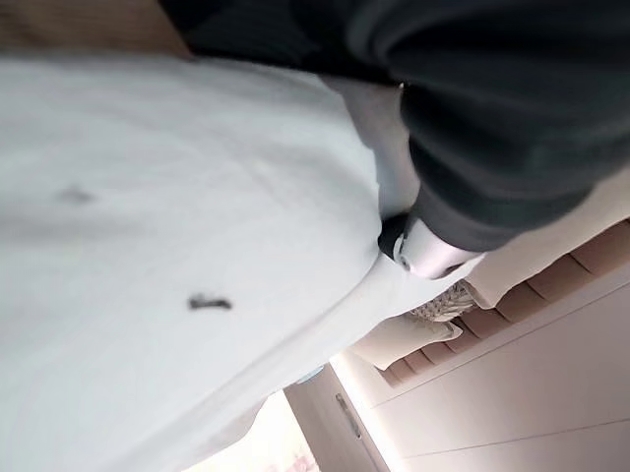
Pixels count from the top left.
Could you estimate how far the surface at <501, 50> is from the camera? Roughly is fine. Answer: About 7cm
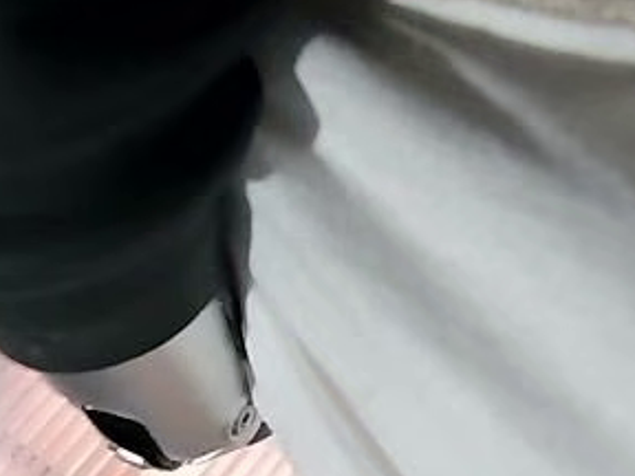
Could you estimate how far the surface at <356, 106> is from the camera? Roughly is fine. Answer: About 7cm
